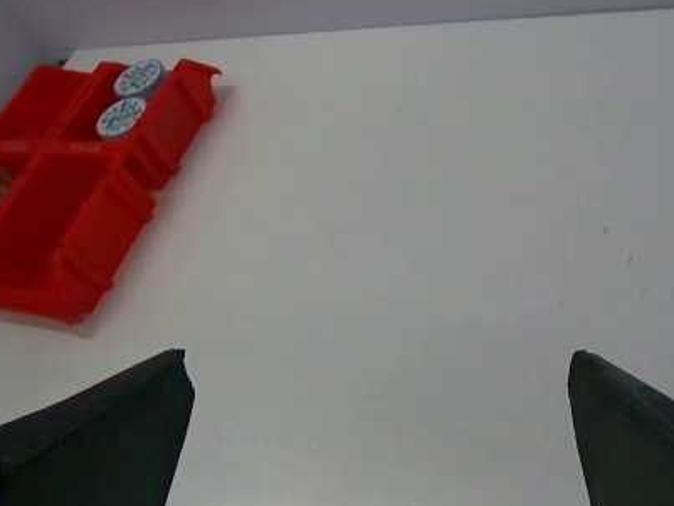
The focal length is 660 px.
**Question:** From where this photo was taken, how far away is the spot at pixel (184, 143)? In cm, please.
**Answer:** I'd estimate 79.6 centimeters.

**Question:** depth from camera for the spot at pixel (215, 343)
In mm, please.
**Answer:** It's about 613 millimeters away.

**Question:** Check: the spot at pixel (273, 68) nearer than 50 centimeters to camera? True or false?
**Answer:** false

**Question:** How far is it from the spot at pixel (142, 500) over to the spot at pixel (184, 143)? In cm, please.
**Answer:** They're about 70.8 centimeters apart.

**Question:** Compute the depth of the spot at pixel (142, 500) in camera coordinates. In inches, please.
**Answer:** About 4.9 inches.

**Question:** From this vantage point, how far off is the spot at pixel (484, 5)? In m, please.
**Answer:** Roughly 0.745 meters.

